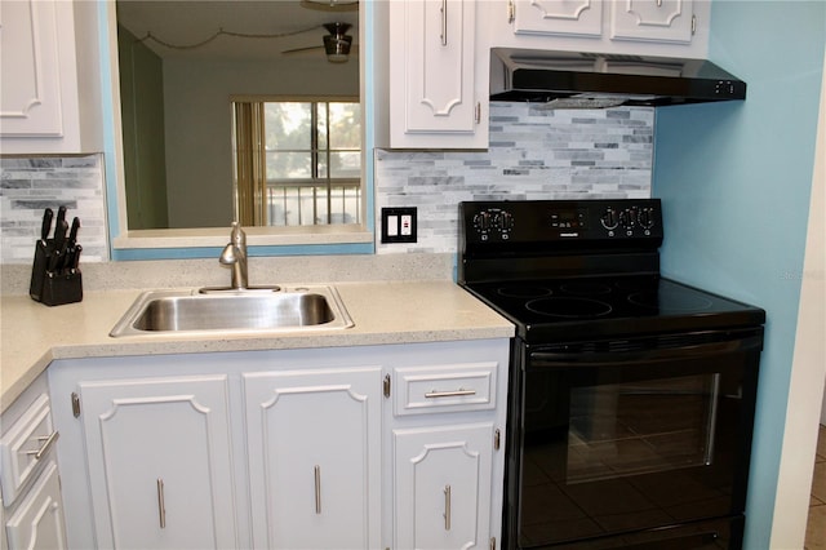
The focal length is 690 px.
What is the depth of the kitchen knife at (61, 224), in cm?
199.6
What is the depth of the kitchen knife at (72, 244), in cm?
198.5
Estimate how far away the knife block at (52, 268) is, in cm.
195.9
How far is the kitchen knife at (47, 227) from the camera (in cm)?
201.4
